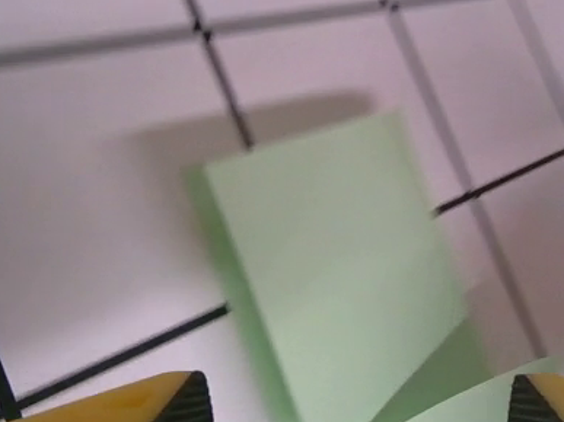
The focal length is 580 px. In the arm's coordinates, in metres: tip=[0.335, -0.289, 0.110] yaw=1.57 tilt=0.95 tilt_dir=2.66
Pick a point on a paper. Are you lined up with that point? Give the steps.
Paper: at (333, 259)
Going straight down, the gripper lands at: (169, 396)
Error right in the image ≈ 0.057 m
Error up in the image ≈ 0.050 m
Image right, in the arm's axes = (cos(yaw), sin(yaw)) = (cos(1.57), sin(1.57)) = (0.001, 1.000)
Image up, in the arm's axes = (-sin(yaw), cos(yaw)) = (-1.000, 0.001)
Move = error right × image right + error up × image up = 0.057 × (0.001, 1.000) + 0.050 × (-1.000, 0.001) = (-0.050, 0.057) m
New position = tip + move = (0.335, -0.289) + (-0.050, 0.057) = (0.285, -0.232) m
Length of the move = √((-0.050)² + 0.057²) = 0.076 m
Lined up (within 0.02 m)? 0.076 ≥ 0.02, so no
